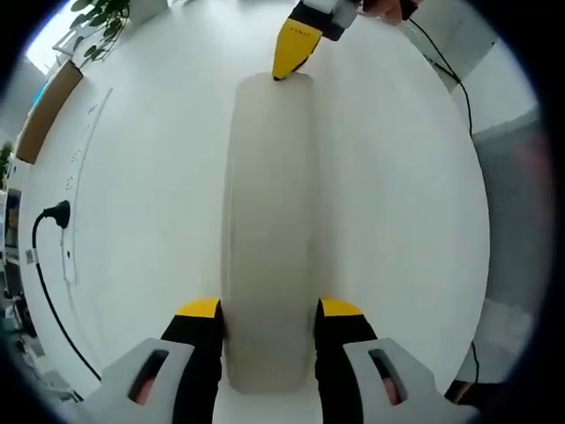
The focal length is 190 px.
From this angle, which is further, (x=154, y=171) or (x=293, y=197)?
(x=154, y=171)

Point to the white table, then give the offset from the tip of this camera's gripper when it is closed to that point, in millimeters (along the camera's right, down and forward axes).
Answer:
[150, 177], offset (-106, -82, 8)

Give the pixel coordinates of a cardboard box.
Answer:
(46,113)

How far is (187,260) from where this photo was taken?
0.124 metres

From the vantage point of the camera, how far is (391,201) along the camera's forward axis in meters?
0.131

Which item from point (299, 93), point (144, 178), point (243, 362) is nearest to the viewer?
point (243, 362)

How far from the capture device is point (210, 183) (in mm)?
132

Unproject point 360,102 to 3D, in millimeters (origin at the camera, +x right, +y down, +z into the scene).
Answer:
(82, -108, 144)

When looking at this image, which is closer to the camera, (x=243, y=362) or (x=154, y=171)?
(x=243, y=362)

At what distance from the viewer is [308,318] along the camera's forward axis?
0.298 feet

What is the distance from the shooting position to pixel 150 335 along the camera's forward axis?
0.372 feet

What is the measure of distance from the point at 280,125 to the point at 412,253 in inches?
5.72

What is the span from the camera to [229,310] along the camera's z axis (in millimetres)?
91

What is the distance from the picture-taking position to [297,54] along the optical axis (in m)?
0.085

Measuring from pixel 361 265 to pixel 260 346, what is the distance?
89mm

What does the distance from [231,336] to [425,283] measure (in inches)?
6.60

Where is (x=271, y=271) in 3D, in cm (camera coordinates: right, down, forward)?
(-0.2, 3.0, 9.4)

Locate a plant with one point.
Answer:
(99, 16)

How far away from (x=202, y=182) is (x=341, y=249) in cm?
11.3

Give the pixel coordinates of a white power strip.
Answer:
(71, 187)

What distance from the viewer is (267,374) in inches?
3.20
